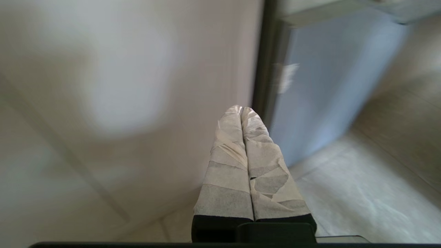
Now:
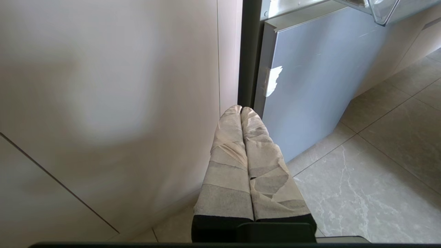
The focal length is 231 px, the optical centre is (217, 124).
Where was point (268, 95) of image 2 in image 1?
[282, 92]
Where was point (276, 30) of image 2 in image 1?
[292, 27]
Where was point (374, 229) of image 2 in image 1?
[382, 234]
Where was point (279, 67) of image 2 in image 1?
[294, 64]
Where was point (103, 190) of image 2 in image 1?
[118, 177]
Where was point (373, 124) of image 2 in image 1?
[386, 129]
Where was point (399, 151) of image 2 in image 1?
[412, 157]
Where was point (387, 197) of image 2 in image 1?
[397, 202]
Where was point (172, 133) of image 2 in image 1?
[186, 125]
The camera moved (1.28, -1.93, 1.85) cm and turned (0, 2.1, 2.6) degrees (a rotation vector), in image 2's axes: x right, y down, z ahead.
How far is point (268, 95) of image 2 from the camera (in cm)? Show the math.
In image 1: (282, 92)
Lens distortion: small
Without the rotation = (282, 92) rotated by (0, -2.1, -2.6) degrees = (271, 90)
Disparity in y = 90 - 95 = -5 px, too small to triangulate
Depth: about 66.8 cm
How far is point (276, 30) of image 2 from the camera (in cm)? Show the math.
In image 1: (292, 27)
Lens distortion: small
Without the rotation = (292, 27) rotated by (0, -2.1, -2.6) degrees = (278, 25)
Disparity in y = 25 - 30 = -5 px, too small to triangulate
Depth: about 52.6 cm
